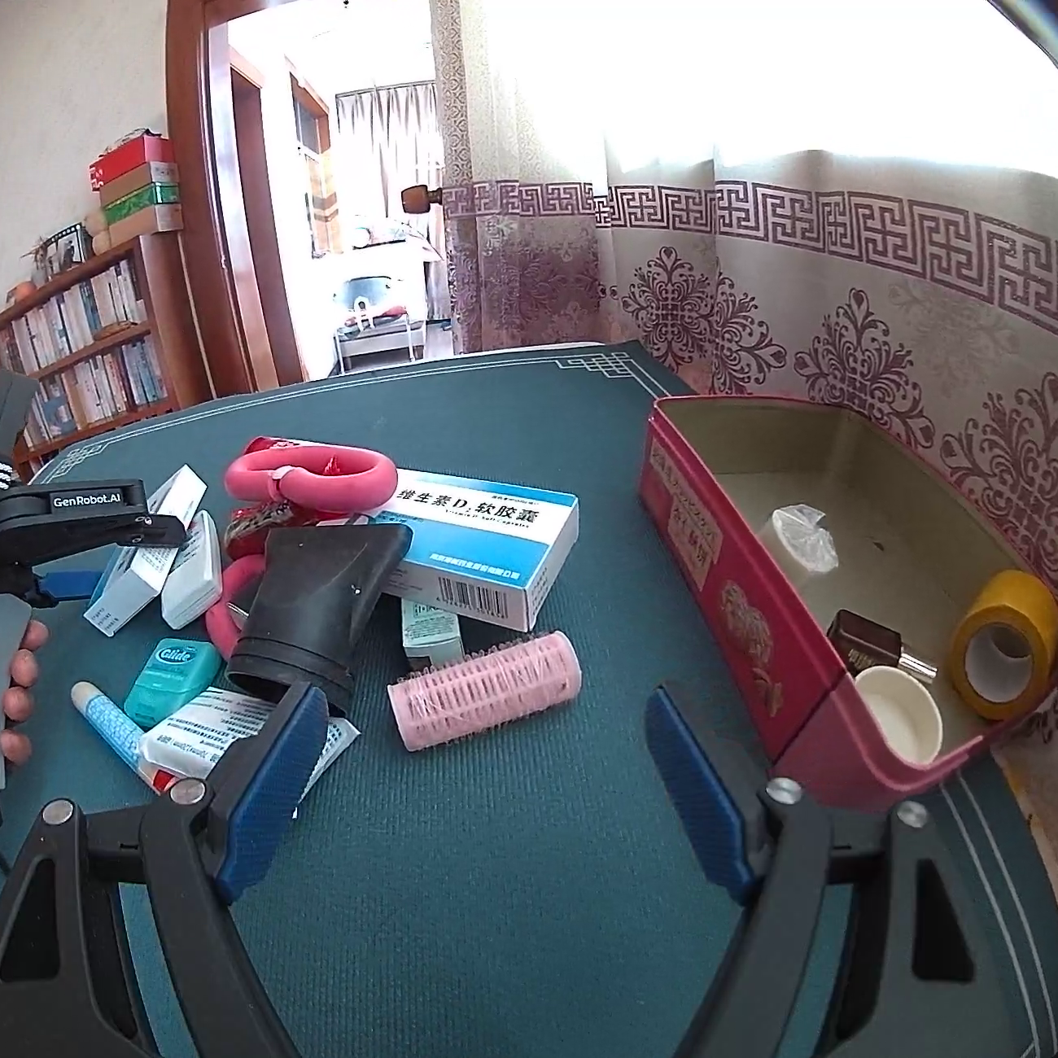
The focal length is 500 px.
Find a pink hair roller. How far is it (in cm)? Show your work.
Pixel: (515, 681)
Opposite edges: (396, 720), (577, 660)
Apparent span = √((577 - 396)² + (720 - 660)²) = 191 px
True span ≈ 6.9 cm
Depth = focal length × true span / apparent span = 500 × 6.9 / 191 = 18.1 cm
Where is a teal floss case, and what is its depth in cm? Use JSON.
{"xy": [180, 670], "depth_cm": 19.8}
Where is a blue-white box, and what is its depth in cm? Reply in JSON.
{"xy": [487, 553], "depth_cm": 19.8}
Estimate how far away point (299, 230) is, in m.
2.337
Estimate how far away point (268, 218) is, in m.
1.876
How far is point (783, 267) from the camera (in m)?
0.287
